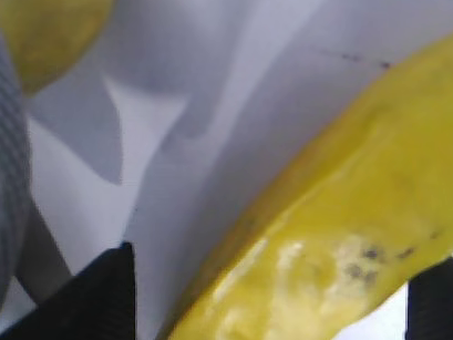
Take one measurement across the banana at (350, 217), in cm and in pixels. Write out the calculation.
Physical size: about 3.1 cm
Opposite edges: (297, 157), (406, 280)
Apparent size = sqrt((406 - 297)^2 + (280 - 157)^2) = 164 px
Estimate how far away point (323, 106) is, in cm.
13.9
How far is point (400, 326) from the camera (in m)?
0.160
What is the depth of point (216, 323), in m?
0.113
